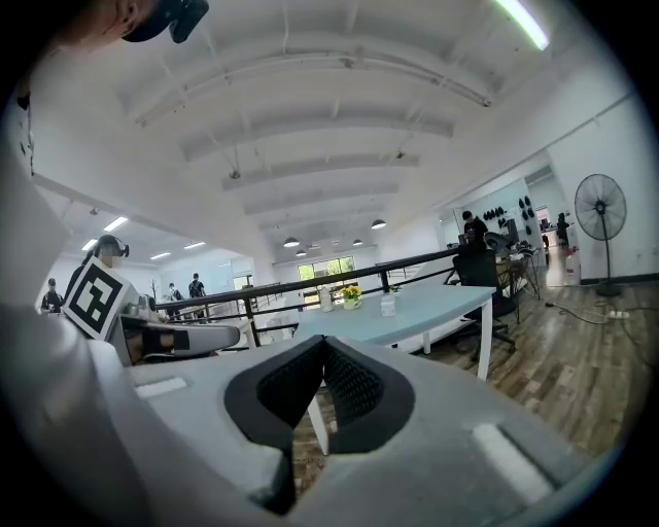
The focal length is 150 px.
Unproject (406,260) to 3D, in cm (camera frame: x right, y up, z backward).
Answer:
(84.1, 0.5, -154.6)

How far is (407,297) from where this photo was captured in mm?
1050

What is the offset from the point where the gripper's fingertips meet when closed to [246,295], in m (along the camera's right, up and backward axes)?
(-0.782, -0.288, -1.314)

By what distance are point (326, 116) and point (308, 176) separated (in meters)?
1.790

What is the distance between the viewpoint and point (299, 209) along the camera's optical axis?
511.5cm

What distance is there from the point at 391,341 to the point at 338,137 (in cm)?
363.7

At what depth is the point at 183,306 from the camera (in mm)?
1343

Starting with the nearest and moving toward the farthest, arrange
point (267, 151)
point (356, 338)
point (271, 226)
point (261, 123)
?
point (356, 338)
point (261, 123)
point (267, 151)
point (271, 226)

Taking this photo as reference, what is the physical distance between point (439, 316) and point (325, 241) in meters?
6.854

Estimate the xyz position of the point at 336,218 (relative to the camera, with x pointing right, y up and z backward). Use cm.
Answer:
(36.4, 165.8, -591.0)

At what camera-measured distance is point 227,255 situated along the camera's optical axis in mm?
5436

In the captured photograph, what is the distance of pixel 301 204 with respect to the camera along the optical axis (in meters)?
4.786

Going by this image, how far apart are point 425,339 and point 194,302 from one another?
2.479 m

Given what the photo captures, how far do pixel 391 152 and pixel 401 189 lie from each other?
1839 mm

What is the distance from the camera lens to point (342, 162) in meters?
3.594

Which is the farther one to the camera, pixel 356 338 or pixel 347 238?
pixel 347 238

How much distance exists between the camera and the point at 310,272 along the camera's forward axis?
7.252 meters

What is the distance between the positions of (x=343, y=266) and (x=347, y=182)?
12.692ft

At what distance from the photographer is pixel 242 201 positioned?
415.3 cm

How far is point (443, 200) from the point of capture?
331.4 cm

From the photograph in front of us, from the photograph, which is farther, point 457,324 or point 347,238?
point 347,238

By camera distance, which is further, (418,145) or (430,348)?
(418,145)

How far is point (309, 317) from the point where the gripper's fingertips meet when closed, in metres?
1.044

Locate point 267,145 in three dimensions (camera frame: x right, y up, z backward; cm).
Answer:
(-119.5, 232.7, -259.6)

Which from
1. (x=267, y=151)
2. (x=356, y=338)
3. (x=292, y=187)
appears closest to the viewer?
(x=356, y=338)

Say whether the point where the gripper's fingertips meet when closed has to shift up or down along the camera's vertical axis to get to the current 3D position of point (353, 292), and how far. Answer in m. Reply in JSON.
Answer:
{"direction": "down", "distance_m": 0.171}

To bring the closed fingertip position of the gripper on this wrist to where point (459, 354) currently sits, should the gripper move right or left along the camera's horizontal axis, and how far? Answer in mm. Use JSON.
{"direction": "right", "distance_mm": 1302}
